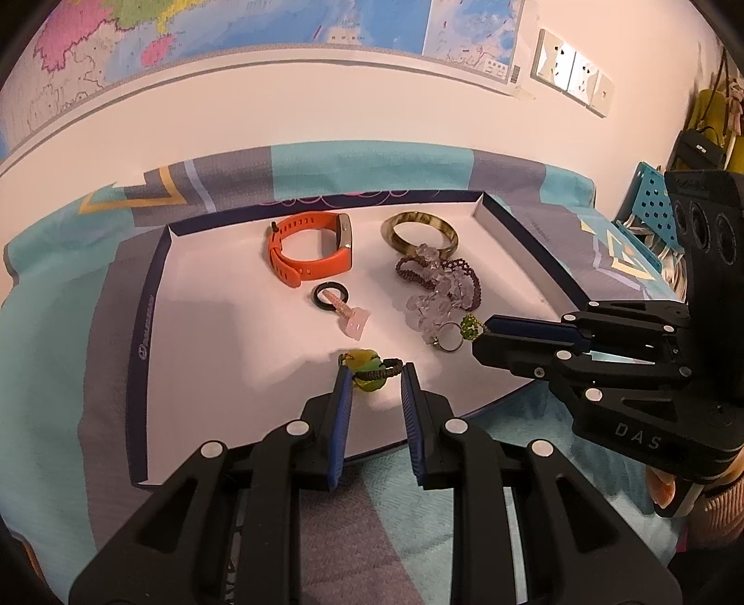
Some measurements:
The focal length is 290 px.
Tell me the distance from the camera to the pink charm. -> It's 17 centimetres away.
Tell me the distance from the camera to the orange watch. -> It's 17 centimetres away.
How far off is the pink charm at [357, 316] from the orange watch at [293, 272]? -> Estimated: 5 centimetres.
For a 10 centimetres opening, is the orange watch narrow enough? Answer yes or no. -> yes
